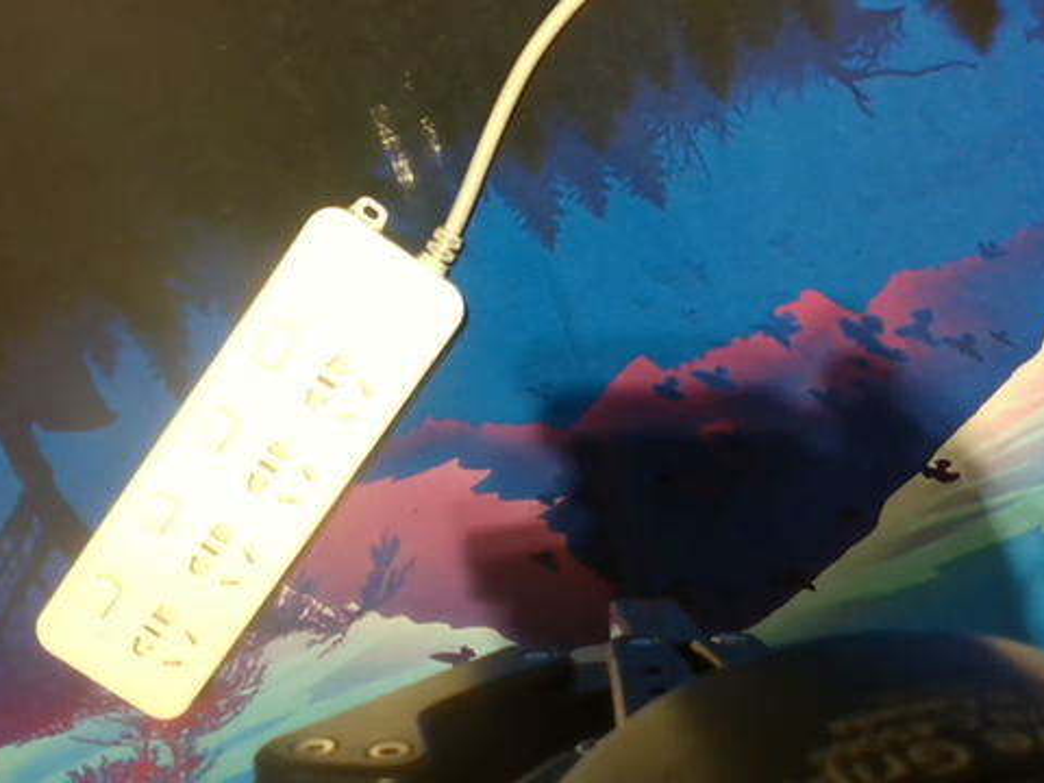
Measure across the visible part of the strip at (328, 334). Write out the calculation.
Real span ≈ 7.4 cm
Opposite edges: (262, 288), (412, 392)
Span in pixels = √((412 - 262)² + (392 - 288)²) = 183 px
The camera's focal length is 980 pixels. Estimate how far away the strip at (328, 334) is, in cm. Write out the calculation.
Distance = focal length × real span / span in pixels = 980 × 7.4 / 183 = 39.6 cm
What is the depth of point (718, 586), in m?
0.437
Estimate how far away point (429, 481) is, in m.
0.429
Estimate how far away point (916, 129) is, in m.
0.410
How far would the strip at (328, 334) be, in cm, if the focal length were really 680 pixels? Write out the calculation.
Distance = focal length × real span / span in pixels = 680 × 7.4 / 183 = 27.5 cm
